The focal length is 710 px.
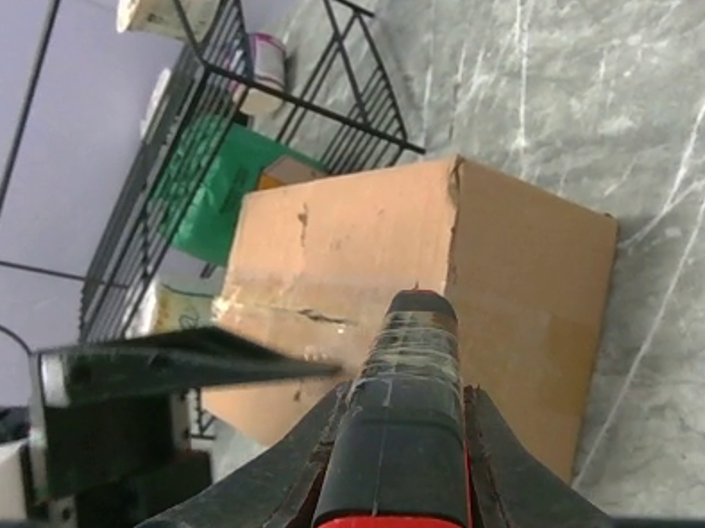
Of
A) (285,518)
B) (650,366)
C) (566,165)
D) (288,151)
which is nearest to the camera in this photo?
(285,518)

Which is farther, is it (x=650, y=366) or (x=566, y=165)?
(x=566, y=165)

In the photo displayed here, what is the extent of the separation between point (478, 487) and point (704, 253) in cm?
25.8

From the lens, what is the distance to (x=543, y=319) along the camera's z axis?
32.5 cm

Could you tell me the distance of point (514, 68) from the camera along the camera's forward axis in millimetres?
460

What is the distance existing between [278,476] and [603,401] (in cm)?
27.5

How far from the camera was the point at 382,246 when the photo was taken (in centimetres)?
34.7

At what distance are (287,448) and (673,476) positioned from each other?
245mm

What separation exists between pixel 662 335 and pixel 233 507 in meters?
0.277

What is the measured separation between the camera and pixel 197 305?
708mm

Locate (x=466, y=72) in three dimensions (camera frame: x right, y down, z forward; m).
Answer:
(0.082, -0.137, 0.509)

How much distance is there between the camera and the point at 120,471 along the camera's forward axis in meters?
0.310

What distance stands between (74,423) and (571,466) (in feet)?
0.748

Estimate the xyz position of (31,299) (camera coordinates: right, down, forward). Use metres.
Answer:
(-0.376, 0.044, 0.872)

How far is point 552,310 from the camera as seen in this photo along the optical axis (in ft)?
1.074

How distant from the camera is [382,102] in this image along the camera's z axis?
1.985 ft

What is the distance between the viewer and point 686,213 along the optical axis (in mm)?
318

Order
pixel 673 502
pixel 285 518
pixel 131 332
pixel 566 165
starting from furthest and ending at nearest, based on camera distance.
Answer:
pixel 131 332 > pixel 566 165 > pixel 673 502 > pixel 285 518

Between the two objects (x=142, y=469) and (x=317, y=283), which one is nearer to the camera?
(x=142, y=469)

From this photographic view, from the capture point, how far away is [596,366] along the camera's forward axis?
0.343 m

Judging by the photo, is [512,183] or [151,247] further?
[151,247]

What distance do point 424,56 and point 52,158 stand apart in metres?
0.533

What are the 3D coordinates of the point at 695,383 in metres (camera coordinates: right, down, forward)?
(0.151, 0.053, 0.293)
